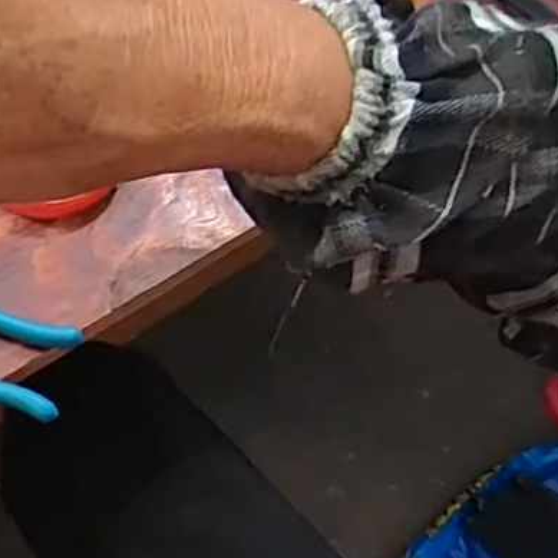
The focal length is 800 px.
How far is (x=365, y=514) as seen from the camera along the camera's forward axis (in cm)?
110.6

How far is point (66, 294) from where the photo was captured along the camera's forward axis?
0.390m

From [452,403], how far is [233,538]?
74.2cm

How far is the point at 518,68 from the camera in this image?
0.689 feet

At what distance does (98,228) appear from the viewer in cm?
41.1

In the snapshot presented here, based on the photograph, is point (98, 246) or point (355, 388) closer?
point (98, 246)

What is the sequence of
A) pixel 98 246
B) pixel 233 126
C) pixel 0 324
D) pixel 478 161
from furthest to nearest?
1. pixel 98 246
2. pixel 0 324
3. pixel 478 161
4. pixel 233 126

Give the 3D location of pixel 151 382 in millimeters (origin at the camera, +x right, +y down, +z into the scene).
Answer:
(-88, 71, 550)

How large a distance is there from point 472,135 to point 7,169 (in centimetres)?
11.7

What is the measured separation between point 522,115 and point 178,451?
372 mm

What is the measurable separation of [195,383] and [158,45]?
1003 mm

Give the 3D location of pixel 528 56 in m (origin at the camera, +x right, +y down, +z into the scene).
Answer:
(0.064, -0.058, 0.212)

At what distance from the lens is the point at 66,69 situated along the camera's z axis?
0.161 metres

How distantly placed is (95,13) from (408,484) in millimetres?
1048

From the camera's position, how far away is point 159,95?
175mm

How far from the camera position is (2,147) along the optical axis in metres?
0.166

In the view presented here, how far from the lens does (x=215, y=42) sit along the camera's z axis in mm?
185

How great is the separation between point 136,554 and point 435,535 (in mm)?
685

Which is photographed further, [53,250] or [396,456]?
[396,456]

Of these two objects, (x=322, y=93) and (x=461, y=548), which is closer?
(x=322, y=93)

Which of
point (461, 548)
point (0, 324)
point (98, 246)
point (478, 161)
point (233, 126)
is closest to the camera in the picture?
point (233, 126)

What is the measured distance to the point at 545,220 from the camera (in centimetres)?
24.0

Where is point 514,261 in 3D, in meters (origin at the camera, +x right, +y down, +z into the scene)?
(0.072, -0.006, 0.255)
